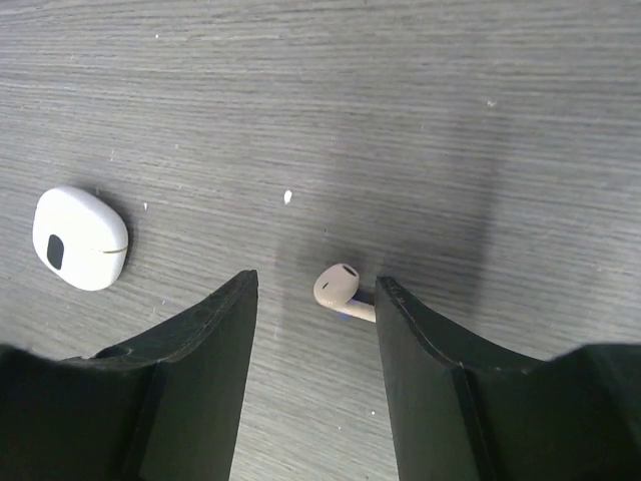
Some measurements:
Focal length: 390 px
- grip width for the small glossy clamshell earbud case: 5 cm.
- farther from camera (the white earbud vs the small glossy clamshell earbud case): The small glossy clamshell earbud case.
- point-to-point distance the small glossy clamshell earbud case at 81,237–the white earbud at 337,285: 13 cm.
